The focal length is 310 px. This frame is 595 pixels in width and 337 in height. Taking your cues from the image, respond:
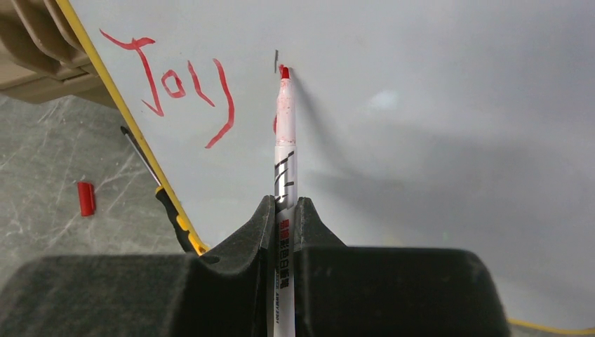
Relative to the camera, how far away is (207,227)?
0.886 ft

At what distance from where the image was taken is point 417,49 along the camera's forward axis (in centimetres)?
11.9

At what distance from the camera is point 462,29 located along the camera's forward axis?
0.111m

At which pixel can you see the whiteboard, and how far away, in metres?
[435,133], 0.147 metres

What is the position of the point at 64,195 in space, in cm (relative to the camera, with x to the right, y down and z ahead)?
(-29.9, 3.5, 37.6)

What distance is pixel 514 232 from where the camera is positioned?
7.19 inches

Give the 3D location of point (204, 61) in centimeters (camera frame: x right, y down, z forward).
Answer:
(-4.7, -5.0, 14.4)

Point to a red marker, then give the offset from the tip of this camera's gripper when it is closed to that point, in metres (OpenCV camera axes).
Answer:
(283, 140), offset (-0.002, -0.030, -0.020)

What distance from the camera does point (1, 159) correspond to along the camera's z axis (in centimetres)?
39.7

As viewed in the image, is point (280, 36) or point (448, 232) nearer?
point (280, 36)

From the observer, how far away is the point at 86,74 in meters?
0.187

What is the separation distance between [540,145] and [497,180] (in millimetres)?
28

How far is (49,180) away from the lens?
38.2 centimetres

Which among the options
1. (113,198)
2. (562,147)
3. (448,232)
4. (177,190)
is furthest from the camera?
(113,198)

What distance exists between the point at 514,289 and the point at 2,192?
57.7cm

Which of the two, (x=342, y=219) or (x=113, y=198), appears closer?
(x=342, y=219)

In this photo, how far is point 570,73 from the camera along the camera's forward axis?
11.5cm

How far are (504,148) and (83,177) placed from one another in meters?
0.436

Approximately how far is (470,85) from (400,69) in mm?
30
